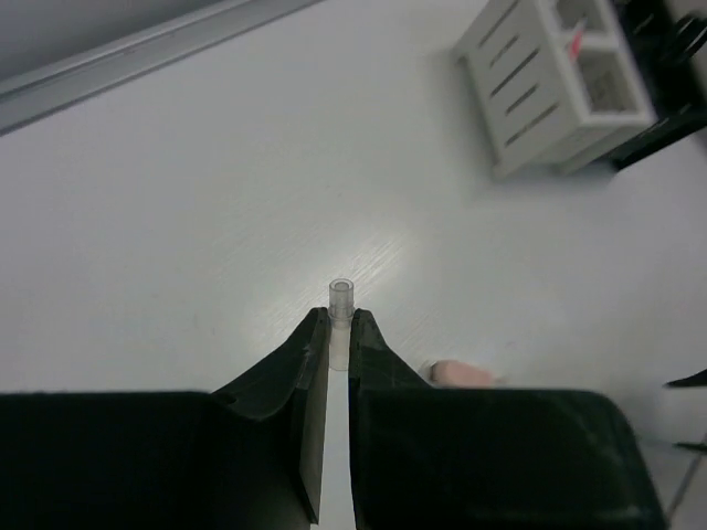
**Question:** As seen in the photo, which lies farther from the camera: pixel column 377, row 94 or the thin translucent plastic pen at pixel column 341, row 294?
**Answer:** pixel column 377, row 94

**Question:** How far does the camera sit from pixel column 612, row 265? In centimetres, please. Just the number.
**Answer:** 54.0

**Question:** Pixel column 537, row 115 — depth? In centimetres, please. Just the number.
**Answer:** 43.6

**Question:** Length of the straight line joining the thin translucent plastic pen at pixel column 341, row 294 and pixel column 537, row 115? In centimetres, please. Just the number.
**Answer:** 39.3

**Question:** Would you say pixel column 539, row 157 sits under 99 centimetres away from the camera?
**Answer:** yes

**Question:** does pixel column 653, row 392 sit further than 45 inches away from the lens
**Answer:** no

